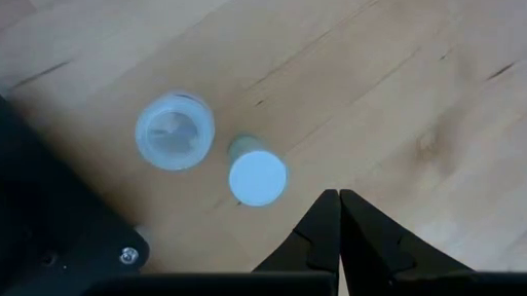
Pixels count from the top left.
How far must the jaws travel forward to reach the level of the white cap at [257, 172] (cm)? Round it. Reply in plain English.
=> That'd be 4 cm.
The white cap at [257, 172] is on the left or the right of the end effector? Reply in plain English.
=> Left, judging by the image.
